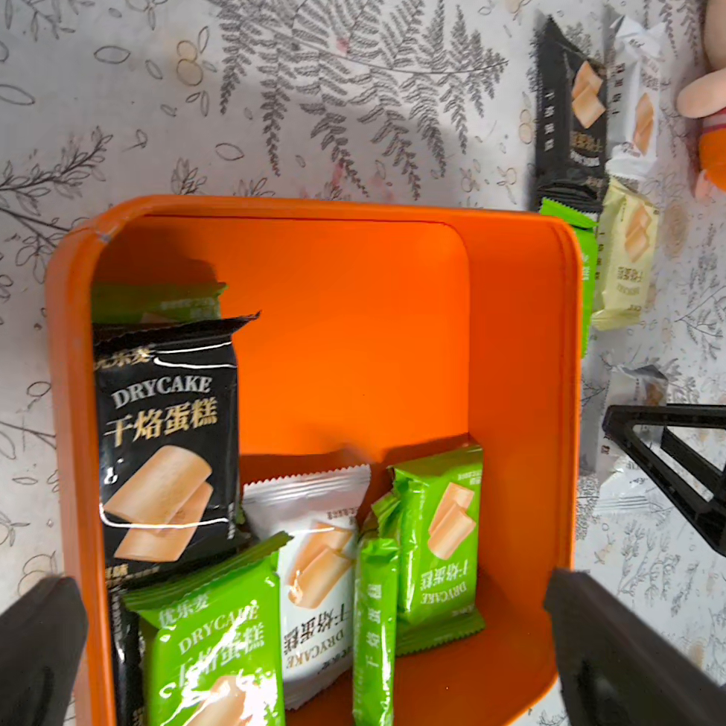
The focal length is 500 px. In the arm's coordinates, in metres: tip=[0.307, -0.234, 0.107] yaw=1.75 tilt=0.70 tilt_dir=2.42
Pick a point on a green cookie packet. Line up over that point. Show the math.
Green cookie packet: pixel (437, 483)
Where the gripper would land: (187, 484)
Offset right in the image ≈ 0.121 m
Offset up in the image ≈ -0.030 m
Image right, in the arm's axes = (cos(yaw), sin(yaw)) = (cos(1.75), sin(1.75)) = (-0.178, 0.984)
Image up, in the arm's axes = (-sin(yaw), cos(yaw)) = (-0.984, -0.178)
Move = offset right × image right + offset up × image up = 0.121 × (-0.178, 0.984) + (-0.030) × (-0.984, -0.178) = (0.008, 0.124) m
New position = tip + move = (0.307, -0.234) + (0.008, 0.124) = (0.315, -0.110) m
Distance to move = √(0.008² + 0.124²) = 0.124 m
Already lined up (within 0.02 m)? 0.124 ≥ 0.02, so no
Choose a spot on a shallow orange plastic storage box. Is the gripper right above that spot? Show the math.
Shallow orange plastic storage box: pixel (412, 340)
Where the gripper would land: (187, 484)
Offset right in the image ≈ 0.120 m
Offset up in the image ≈ 0.028 m
Image right, in the arm's axes = (cos(yaw), sin(yaw)) = (cos(1.75), sin(1.75)) = (-0.178, 0.984)
Image up, in the arm's axes = (-sin(yaw), cos(yaw)) = (-0.984, -0.178)
Move = offset right × image right + offset up × image up = 0.120 × (-0.178, 0.984) + 0.028 × (-0.984, -0.178) = (-0.049, 0.113) m
New position = tip + move = (0.307, -0.234) + (-0.049, 0.113) = (0.258, -0.121) m
Distance to move = √((-0.049)² + 0.113²) = 0.123 m
Lined up (within 0.02 m)? 0.123 ≥ 0.02, so no
